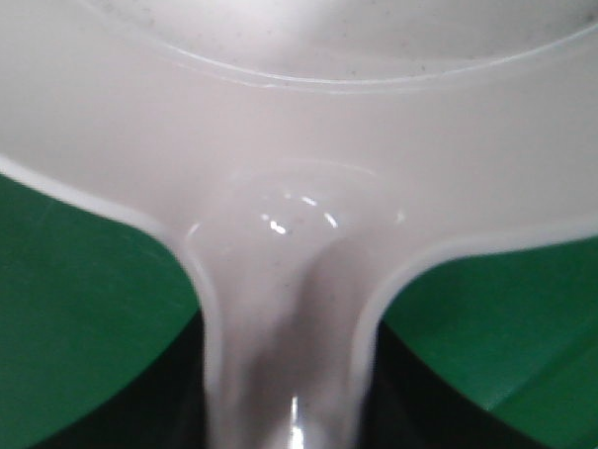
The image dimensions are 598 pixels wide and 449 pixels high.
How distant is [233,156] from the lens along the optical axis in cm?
11.3

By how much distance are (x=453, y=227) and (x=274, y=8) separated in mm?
66

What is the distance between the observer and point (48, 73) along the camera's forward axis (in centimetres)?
10.6

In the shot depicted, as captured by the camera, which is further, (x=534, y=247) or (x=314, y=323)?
(x=534, y=247)

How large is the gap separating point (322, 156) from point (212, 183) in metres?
0.027

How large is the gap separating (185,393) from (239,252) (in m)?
0.032

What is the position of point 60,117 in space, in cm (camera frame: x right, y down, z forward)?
(-5.1, -2.3, 10.3)

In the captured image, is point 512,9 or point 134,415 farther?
point 512,9

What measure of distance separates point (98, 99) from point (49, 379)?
0.169 meters

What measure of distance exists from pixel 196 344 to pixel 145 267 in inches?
3.78

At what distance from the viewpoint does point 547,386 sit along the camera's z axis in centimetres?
18.5

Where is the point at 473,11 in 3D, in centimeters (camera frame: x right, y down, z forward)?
(3.9, -4.8, 11.1)

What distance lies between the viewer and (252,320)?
0.098 metres

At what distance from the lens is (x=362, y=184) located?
0.111 m

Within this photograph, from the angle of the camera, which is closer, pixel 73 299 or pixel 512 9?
pixel 512 9

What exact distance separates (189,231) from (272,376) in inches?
1.39

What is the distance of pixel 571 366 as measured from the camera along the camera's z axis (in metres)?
0.178

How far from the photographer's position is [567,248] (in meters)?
0.154

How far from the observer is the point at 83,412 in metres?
0.241

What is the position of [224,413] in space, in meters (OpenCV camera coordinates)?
(-0.015, 0.038, 0.099)

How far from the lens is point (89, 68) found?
0.110 meters

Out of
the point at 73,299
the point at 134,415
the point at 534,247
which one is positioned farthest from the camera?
the point at 73,299

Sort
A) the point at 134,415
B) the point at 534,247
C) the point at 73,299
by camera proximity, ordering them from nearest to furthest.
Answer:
the point at 134,415, the point at 534,247, the point at 73,299
